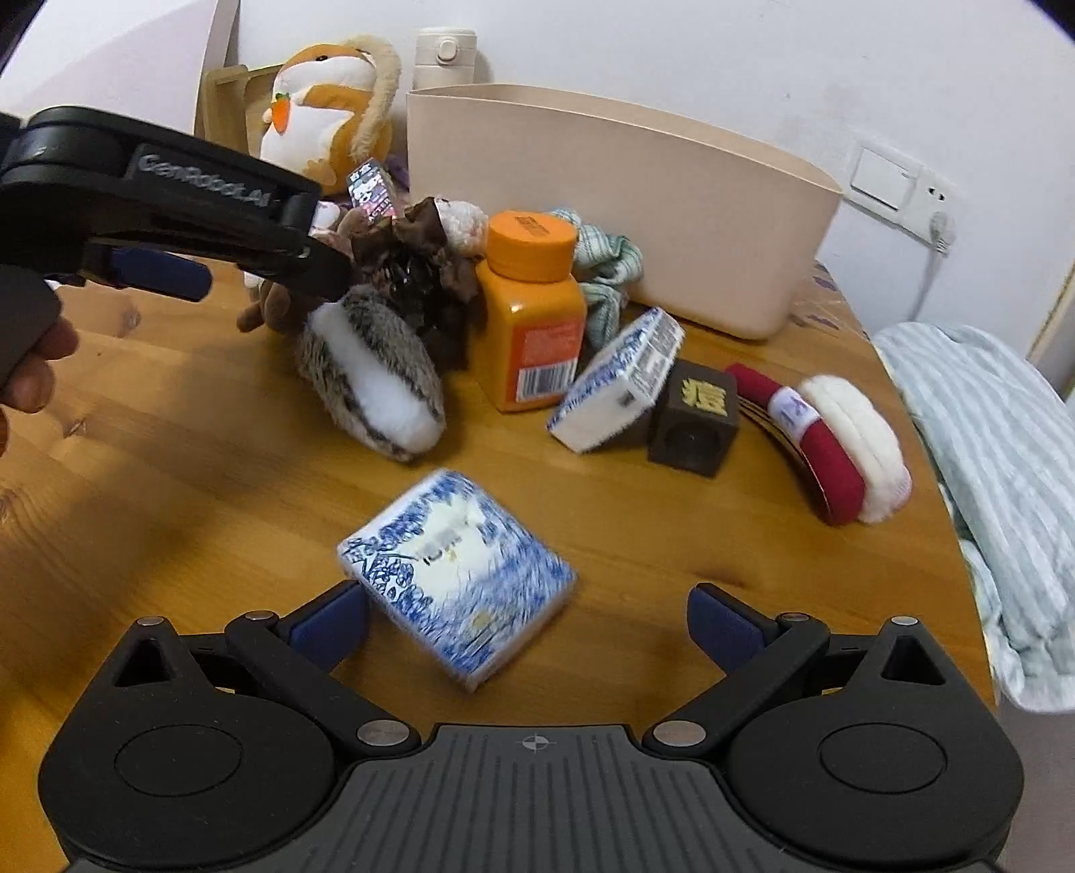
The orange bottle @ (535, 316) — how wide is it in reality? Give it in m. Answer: 0.041
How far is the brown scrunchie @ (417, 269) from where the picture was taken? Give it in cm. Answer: 18.4
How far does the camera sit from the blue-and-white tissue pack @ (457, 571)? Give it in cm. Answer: 14.8
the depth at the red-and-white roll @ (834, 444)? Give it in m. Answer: 0.185
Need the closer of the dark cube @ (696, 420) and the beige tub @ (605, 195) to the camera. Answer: dark cube
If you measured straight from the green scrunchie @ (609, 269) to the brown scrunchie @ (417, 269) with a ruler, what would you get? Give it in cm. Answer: 11.9
